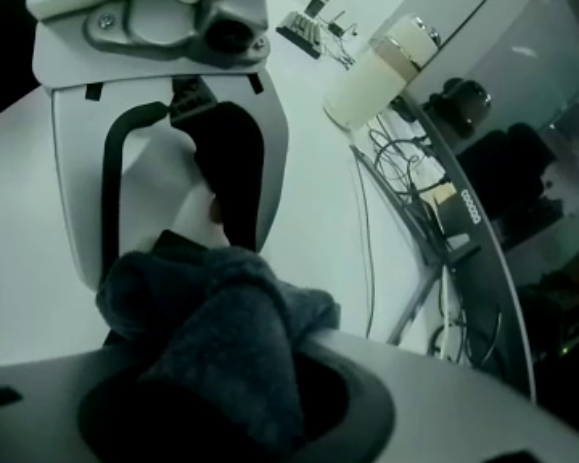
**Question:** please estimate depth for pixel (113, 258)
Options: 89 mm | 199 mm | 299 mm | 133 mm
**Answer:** 89 mm

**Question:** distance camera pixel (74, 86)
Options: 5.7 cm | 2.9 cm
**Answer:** 5.7 cm

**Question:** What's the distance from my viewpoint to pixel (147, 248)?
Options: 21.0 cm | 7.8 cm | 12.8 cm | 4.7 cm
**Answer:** 12.8 cm

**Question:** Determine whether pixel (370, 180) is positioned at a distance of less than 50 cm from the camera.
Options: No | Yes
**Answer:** Yes

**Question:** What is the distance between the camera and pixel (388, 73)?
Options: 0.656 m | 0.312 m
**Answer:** 0.312 m

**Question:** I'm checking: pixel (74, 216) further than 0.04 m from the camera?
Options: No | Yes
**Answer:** Yes

